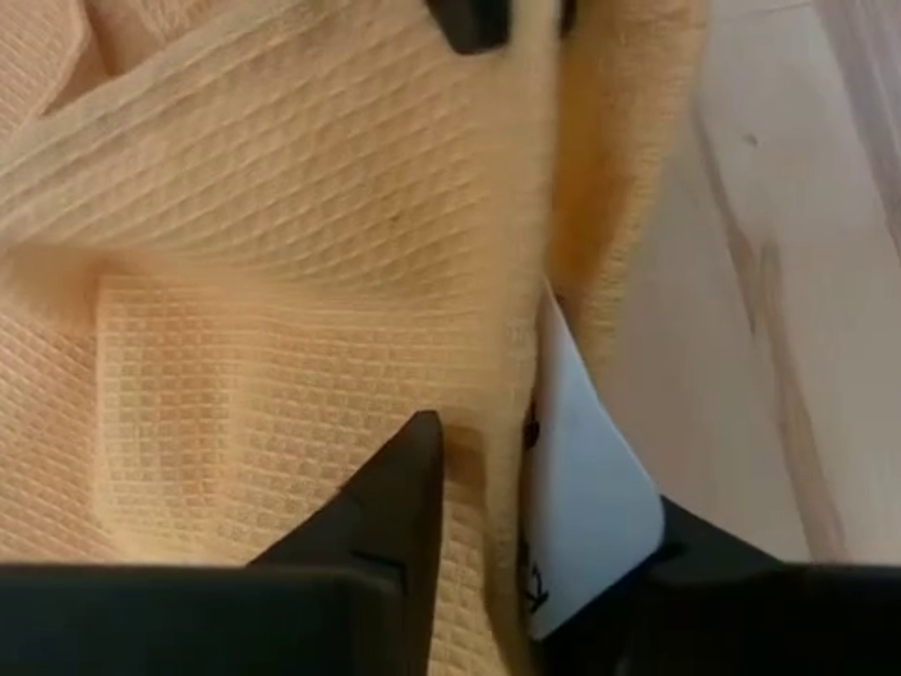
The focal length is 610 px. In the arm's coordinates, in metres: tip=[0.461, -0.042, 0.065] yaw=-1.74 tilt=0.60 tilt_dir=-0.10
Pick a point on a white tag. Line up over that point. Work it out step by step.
White tag: at (579, 507)
Going straight down, the gripper lands at: (478, 450)
Offset right in the picture ≈ 0.011 m
Offset up in the picture ≈ -0.009 m
Picture right, in the arm's axes = (cos(yaw), sin(yaw)) = (cos(-1.74), sin(-1.74)) = (-0.168, -0.986)
Picture up, in the arm's axes = (-sin(yaw), cos(yaw)) = (0.986, -0.168)
Move = offset right × picture right + offset up × picture up = 0.011 × (-0.168, -0.986) + (-0.009) × (0.986, -0.168) = (-0.011, -0.009) m
Goal = tip + move = (0.461, -0.042) + (-0.011, -0.009) = (0.450, -0.051) m
Distance to move = √((-0.011)² + (-0.009)²) = 0.014 m
Lined up before moving (within 0.02 m)? 0.014 < 0.02, so yes
